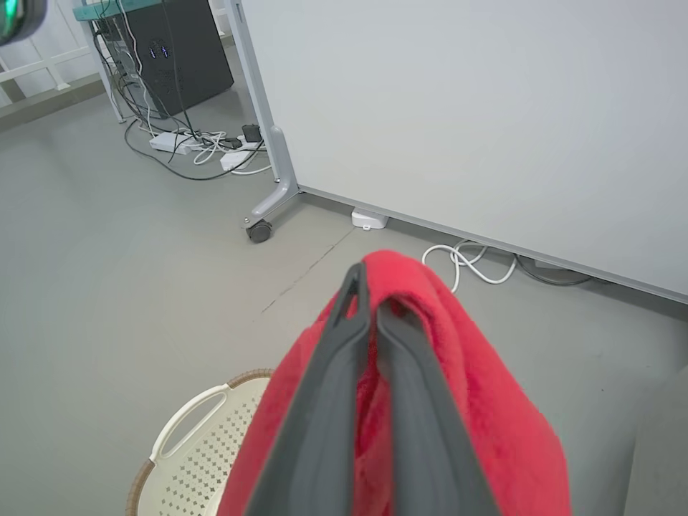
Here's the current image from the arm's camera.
**Question:** How far back is the surface at [187, 312] relative to the surface at [582, 208], as seen by the camera?
**Answer:** Roughly 24.1 cm.

**Question:** Which one's nearer, the surface at [371, 192] or the surface at [1, 161]?
**Answer:** The surface at [371, 192].

**Question:** Estimate the camera's range to the surface at [593, 320].
**Answer:** Roughly 63.6 cm.

**Question:** Where along the depth axis is the surface at [586, 230], counting from the camera?
**Answer:** Roughly 58.7 cm.

**Question:** Along the viewing direction, how far away is the surface at [565, 416]?
**Answer:** Roughly 52.4 cm.

